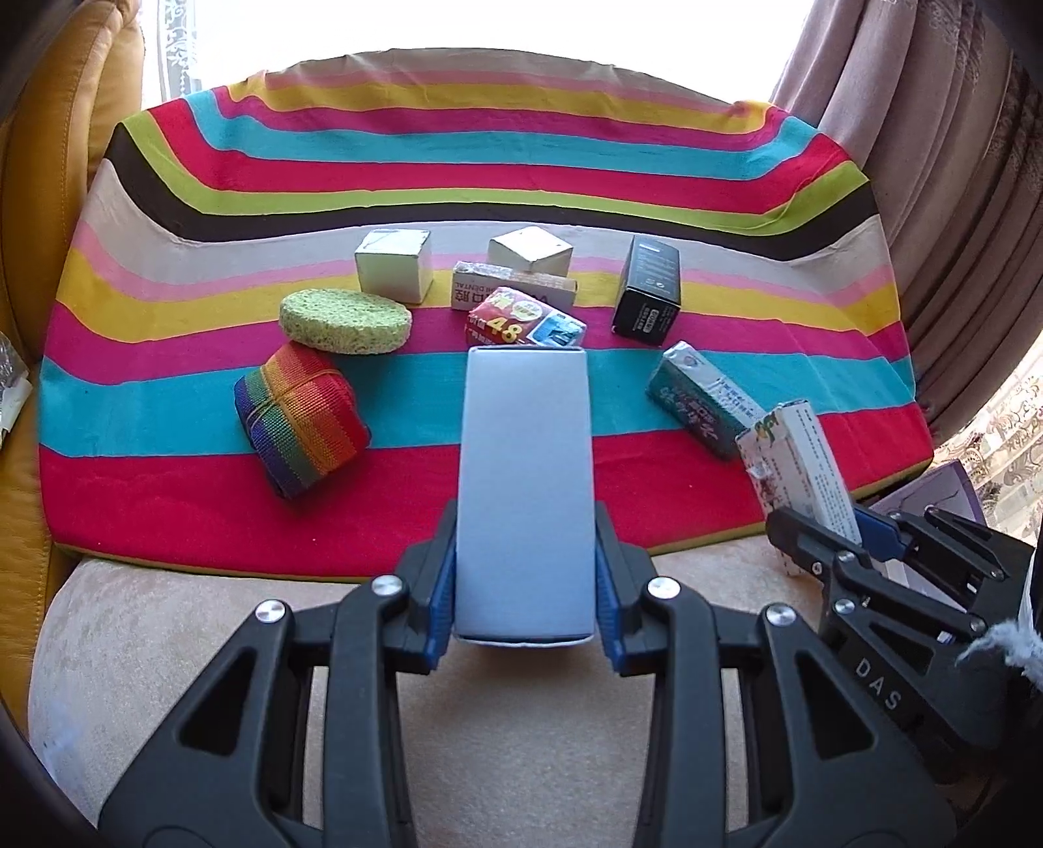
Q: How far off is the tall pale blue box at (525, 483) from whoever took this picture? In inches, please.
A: It's about 4.0in away.
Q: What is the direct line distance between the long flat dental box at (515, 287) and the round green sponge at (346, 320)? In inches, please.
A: That's roughly 4.2in.
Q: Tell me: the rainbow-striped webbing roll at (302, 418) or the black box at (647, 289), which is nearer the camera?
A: The rainbow-striped webbing roll is closest.
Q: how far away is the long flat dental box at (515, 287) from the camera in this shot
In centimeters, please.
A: Looks like 24.0cm.
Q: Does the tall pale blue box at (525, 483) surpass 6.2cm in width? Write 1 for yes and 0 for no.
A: 0
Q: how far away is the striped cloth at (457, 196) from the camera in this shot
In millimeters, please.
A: The depth is 370mm.
